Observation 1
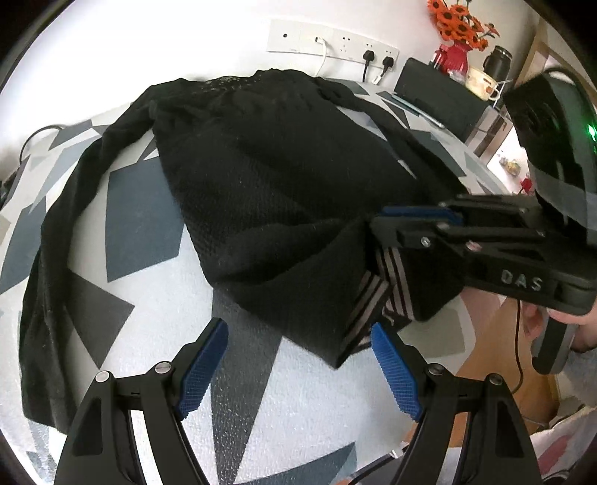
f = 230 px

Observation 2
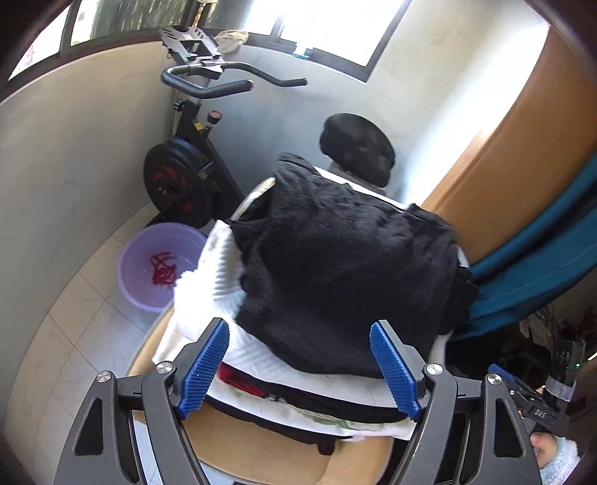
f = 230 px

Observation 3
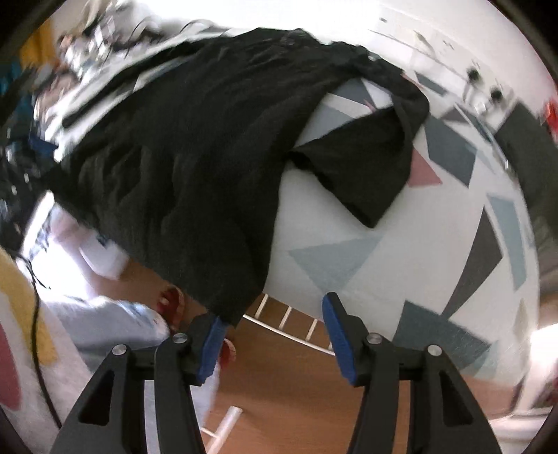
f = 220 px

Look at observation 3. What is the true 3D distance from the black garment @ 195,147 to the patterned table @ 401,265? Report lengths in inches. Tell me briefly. Looks like 7.1 inches.
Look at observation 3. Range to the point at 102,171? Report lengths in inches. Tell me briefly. Maybe 5.7 inches.
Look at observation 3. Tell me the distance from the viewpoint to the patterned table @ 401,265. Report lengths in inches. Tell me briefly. The depth is 5.2 inches.
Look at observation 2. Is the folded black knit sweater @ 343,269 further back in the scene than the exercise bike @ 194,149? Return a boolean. False
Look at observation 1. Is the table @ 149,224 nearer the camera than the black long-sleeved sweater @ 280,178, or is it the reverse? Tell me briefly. The closer one is the table.
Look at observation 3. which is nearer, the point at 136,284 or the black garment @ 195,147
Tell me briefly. The black garment @ 195,147 is nearer.
